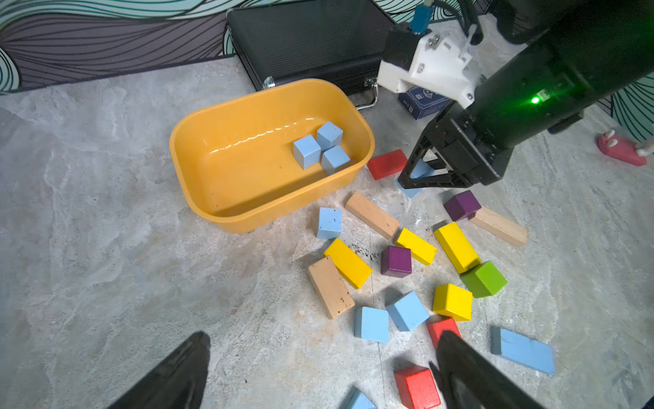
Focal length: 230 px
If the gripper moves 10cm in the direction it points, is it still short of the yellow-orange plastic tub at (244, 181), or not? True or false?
true
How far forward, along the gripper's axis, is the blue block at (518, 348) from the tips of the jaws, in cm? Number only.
10.5
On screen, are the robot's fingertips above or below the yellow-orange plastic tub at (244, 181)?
below
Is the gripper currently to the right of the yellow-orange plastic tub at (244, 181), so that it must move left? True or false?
true
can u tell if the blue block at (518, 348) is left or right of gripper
right
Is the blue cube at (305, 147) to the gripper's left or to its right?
left
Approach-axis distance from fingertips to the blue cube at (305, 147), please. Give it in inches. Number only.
10.7
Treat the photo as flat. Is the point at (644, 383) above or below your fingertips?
below
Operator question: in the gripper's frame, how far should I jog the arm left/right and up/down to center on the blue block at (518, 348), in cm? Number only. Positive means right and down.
[22.7, 16.7]
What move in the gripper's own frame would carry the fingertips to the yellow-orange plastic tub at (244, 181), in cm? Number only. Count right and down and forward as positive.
[-11.5, 3.1, 25.3]
